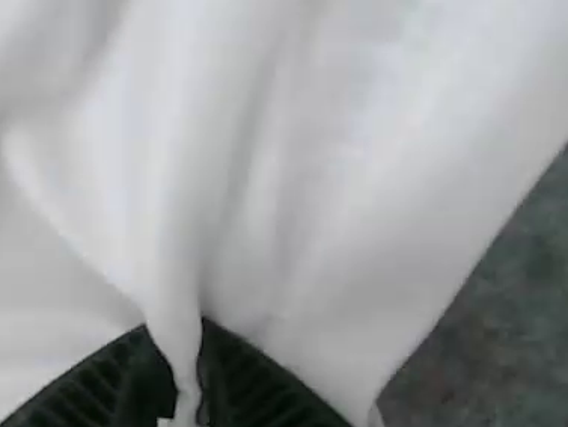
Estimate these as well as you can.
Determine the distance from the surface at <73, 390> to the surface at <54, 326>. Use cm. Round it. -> 2 centimetres
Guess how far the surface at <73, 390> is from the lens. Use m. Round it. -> 0.10 metres
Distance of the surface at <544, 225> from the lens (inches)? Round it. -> 4 inches
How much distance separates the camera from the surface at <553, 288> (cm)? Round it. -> 12 centimetres
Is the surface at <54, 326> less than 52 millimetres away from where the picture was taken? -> no
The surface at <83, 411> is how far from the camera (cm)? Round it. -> 10 centimetres
